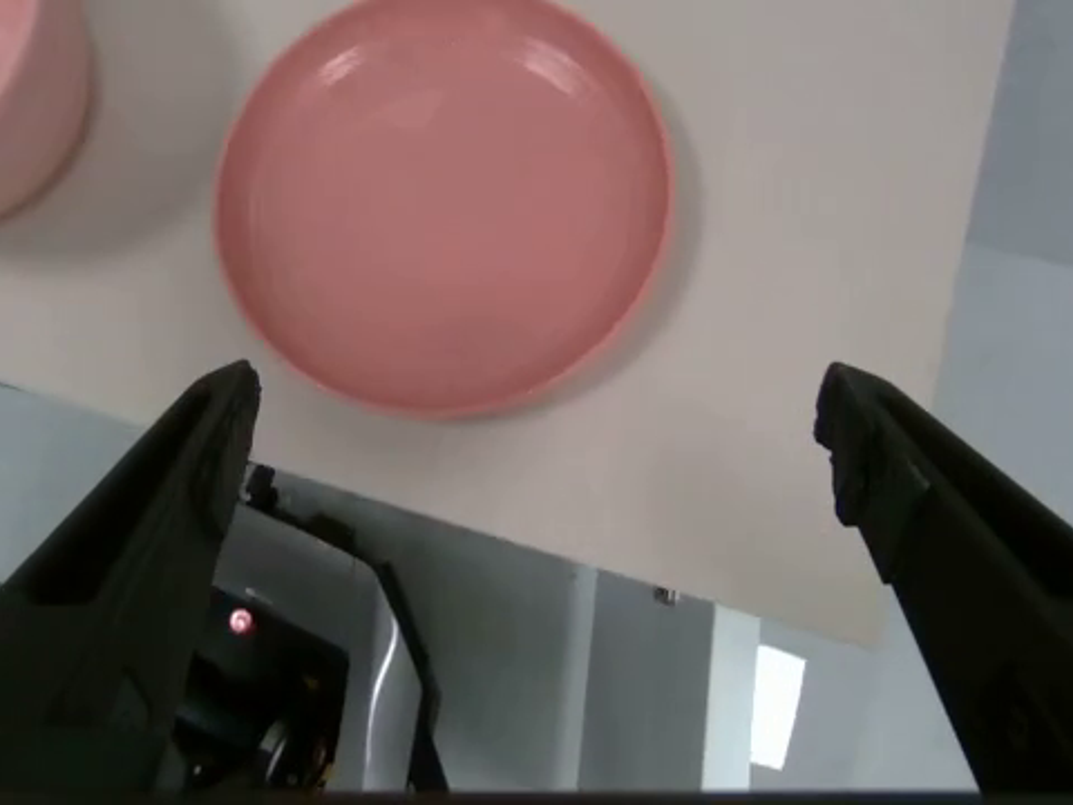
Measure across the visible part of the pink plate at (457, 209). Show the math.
Real span: about 17.2 cm
Endpoints: (217, 209), (669, 209)
Span in the image = 669 - 217 = 452 px
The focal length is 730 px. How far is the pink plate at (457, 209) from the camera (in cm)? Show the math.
Distance = focal length * real span / span in the image = 730 * 17.2 / 452 = 27.8 cm
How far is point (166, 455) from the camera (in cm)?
9.6
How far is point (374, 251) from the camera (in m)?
0.291
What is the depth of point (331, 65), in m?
0.288
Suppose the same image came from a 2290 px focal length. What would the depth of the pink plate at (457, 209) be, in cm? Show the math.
Distance = focal length * real span / span in the image = 2290 * 17.2 / 452 = 87.1 cm
